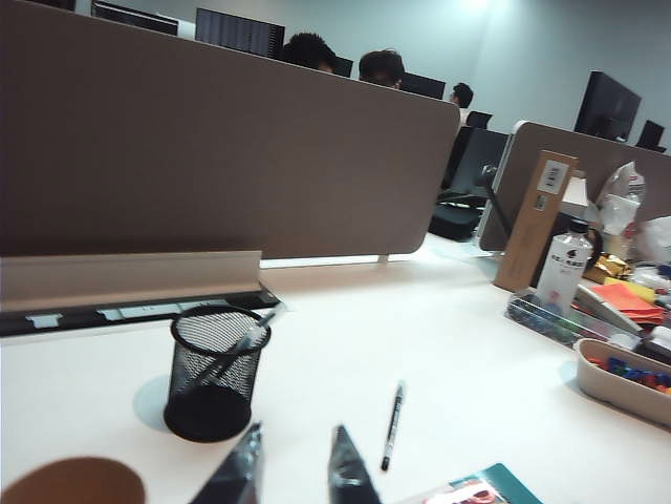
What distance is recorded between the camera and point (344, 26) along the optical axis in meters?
4.575

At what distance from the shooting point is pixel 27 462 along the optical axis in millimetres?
374

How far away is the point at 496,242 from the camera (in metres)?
1.162

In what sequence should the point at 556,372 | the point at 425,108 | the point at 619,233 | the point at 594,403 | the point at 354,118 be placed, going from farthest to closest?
the point at 619,233
the point at 425,108
the point at 354,118
the point at 556,372
the point at 594,403

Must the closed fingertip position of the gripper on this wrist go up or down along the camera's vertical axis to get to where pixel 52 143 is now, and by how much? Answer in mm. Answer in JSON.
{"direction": "up", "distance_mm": 171}

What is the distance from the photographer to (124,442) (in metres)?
0.416

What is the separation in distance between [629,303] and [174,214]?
2.920ft

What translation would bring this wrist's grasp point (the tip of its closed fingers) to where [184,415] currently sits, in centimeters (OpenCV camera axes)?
(-13.7, 10.9, 34.0)

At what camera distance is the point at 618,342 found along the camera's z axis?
779 millimetres

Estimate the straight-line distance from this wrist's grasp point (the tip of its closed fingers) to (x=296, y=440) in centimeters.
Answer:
39.6

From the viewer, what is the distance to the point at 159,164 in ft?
2.163

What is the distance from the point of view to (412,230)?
3.329 feet

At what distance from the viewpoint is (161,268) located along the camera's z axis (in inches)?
26.97

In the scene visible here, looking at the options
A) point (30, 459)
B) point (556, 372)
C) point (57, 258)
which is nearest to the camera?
point (30, 459)

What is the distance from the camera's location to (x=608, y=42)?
179.03 inches

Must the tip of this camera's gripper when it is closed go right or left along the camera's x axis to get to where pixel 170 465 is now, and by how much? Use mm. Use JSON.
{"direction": "left", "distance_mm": 137}

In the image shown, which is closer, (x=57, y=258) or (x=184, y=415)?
(x=184, y=415)

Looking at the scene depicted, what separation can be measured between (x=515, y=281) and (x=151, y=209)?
725 mm

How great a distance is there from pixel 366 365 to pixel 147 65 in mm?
471

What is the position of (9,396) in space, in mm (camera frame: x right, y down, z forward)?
(-307, 131, 437)

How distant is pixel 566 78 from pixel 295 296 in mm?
4996

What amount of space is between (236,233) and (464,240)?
0.763m

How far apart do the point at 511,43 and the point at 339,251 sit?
5079 millimetres

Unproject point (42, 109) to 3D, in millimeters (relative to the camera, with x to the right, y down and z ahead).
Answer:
(-353, -168, 559)

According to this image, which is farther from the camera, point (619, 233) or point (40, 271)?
point (619, 233)

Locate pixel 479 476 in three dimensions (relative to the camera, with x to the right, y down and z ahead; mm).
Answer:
(132, 217, 467)

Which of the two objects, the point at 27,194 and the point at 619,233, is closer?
the point at 27,194
